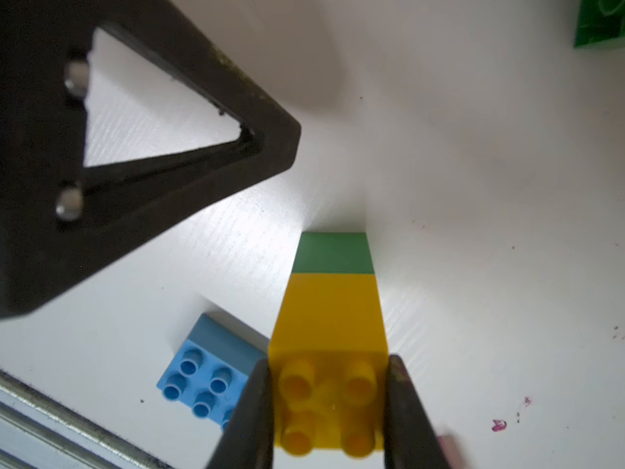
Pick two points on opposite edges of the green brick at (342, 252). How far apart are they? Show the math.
Actual size ≈ 3.1 cm
Edges: (296, 252), (370, 253)
Size in the image = √((370 − 296)² + (253 − 252)²) = 74 px
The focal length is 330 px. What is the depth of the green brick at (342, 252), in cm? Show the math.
Distance from the camera = focal length × actual size / size in the image = 330 × 3.1 / 74 = 13.8 cm
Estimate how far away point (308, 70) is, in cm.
13.9
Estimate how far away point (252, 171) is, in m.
0.095
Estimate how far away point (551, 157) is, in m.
0.150
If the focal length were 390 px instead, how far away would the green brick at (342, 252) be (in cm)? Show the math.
Distance from the camera = focal length × actual size / size in the image = 390 × 3.1 / 74 = 16.3 cm
